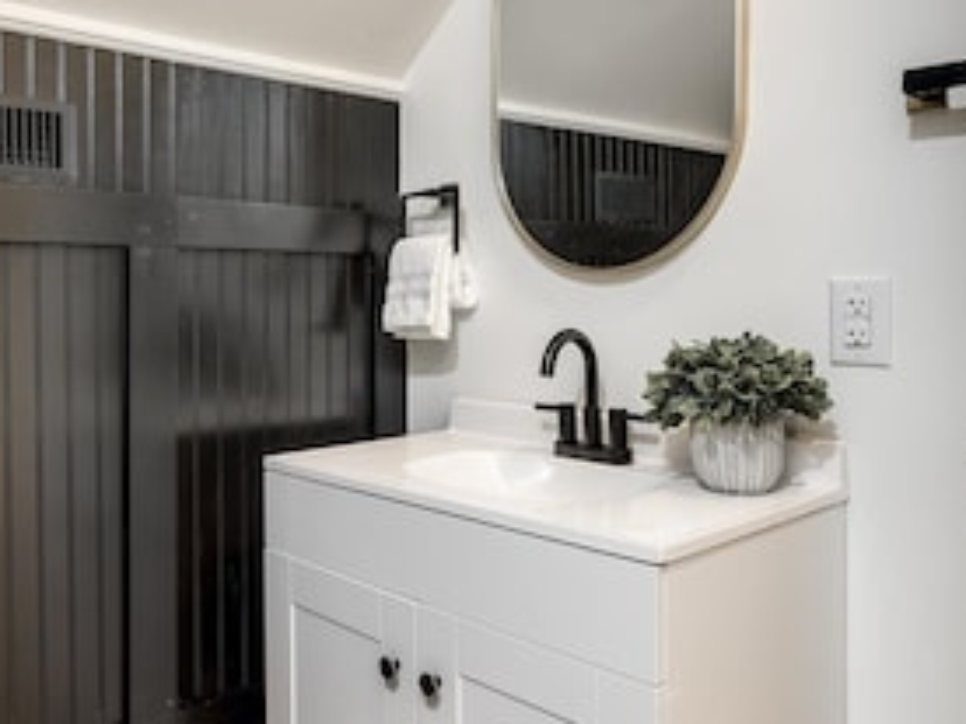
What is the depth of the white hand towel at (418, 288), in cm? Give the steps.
Edge pixels: (423, 235), (415, 340)
Real size: about 22.9 cm
Size in pixels = sqrt((423 - 415)^2 + (340 - 235)^2) = 105 px
Focal length: about 930 px
Depth = focal length * real size / size in pixels = 930 * 22.9 / 105 = 202.8 cm
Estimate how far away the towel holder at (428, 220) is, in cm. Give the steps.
Edge pixels: (454, 182), (454, 251)
Real size: about 15.4 cm
Size in pixels = 251 - 182 = 69 px
Depth = focal length * real size / size in pixels = 930 * 15.4 / 69 = 207.6 cm
